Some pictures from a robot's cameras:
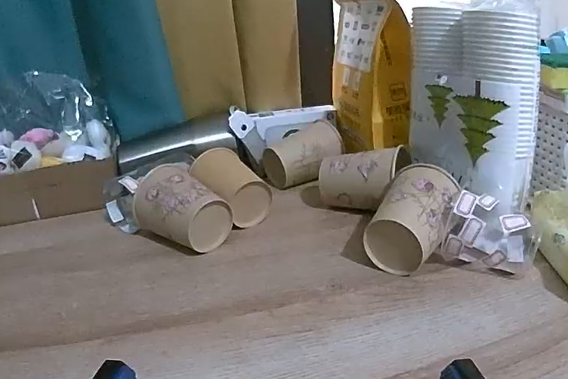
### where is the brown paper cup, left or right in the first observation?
right

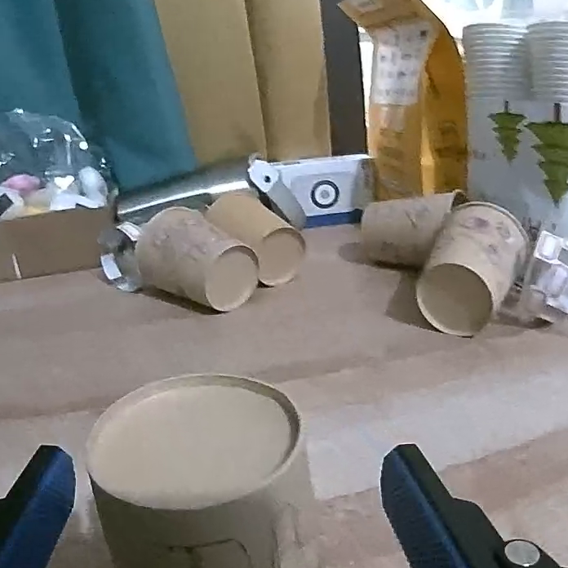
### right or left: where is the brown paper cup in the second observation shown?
left

